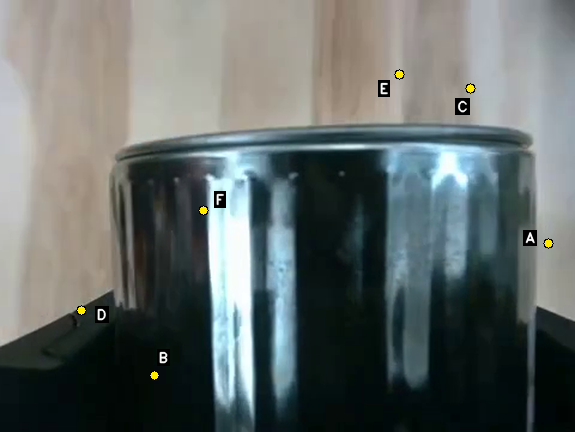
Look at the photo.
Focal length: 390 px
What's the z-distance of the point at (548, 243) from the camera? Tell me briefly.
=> 0.191 m or so.
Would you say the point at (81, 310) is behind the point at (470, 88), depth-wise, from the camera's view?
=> Nope
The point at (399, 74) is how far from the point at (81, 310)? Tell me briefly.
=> They're about 0.180 m apart.
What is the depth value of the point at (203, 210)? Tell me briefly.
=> It's about 0.060 m away.
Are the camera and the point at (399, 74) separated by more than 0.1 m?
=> Yep
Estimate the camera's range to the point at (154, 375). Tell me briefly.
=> 0.065 m from the camera.
